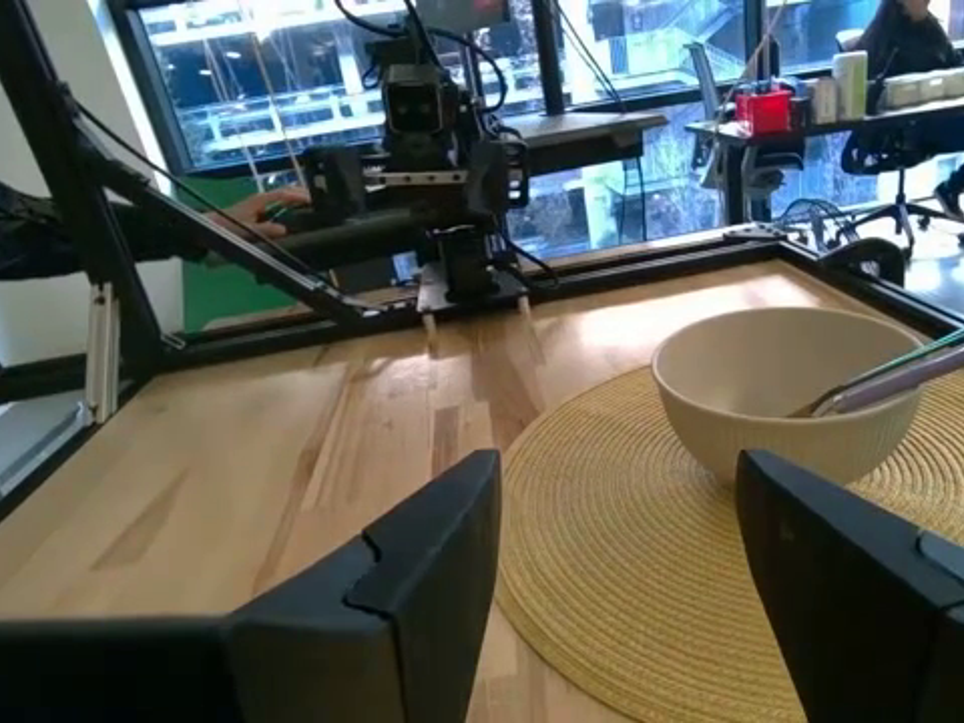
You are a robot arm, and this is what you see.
- By how much, and which way, is the bowl at (744,364) off to the side of the gripper?
- Right 4.2 inches.
- How far past the fingertips, in the pointing direction, is the bowl at (744,364)?
- Approximately 12.1 inches.
